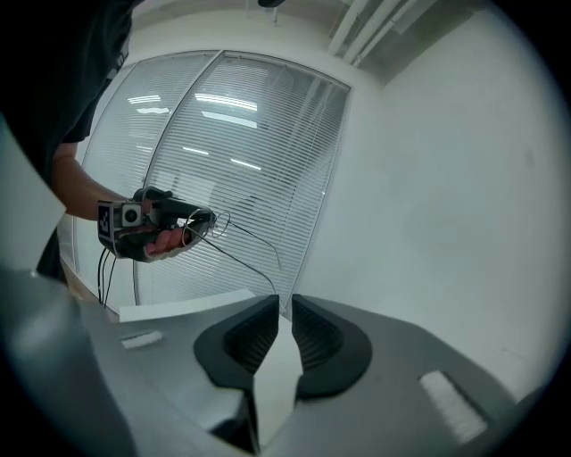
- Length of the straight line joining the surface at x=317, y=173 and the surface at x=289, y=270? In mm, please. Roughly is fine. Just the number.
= 587
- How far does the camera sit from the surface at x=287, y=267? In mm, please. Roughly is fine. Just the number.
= 754
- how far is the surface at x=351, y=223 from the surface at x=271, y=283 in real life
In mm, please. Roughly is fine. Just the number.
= 541
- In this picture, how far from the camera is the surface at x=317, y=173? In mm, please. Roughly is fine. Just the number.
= 742
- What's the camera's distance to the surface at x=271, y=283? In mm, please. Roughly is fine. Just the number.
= 733
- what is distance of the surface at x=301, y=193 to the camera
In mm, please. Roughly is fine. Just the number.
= 736
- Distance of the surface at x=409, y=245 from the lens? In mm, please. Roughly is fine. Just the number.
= 379
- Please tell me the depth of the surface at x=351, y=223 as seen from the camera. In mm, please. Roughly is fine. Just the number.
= 649
